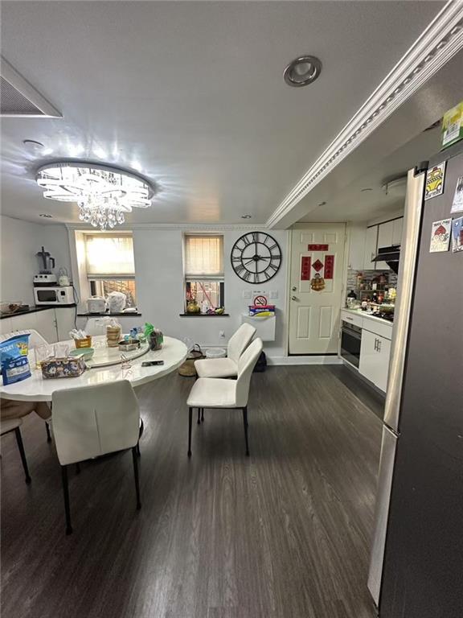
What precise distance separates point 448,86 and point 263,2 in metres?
0.72

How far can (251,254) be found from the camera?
3.85 metres

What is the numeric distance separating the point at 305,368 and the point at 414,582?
3.02 m

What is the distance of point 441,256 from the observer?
2.39 feet

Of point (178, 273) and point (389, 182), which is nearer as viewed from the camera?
point (389, 182)

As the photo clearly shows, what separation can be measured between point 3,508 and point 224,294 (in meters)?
3.19

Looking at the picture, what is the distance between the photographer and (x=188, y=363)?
353cm

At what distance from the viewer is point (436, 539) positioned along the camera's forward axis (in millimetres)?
750

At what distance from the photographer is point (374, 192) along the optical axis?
234 cm

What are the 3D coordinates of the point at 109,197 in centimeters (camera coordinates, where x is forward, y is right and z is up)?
(194, -100, 91)

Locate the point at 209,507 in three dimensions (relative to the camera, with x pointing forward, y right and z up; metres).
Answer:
(1.50, -0.14, -1.26)

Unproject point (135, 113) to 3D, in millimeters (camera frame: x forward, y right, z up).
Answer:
(1140, -462, 942)

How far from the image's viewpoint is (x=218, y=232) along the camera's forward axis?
390 centimetres

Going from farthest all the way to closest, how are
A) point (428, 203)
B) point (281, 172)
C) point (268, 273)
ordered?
point (268, 273) > point (281, 172) > point (428, 203)

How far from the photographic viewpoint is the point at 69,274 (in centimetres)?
393

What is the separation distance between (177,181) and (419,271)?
1.87 metres

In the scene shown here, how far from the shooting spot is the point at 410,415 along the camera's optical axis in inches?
33.5

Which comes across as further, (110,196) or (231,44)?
(110,196)

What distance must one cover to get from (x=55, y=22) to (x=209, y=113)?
0.61 metres

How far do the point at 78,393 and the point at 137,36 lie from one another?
58.8 inches

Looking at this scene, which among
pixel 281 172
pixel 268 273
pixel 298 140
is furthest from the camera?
pixel 268 273

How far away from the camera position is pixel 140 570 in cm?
118

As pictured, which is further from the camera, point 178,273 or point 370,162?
point 178,273
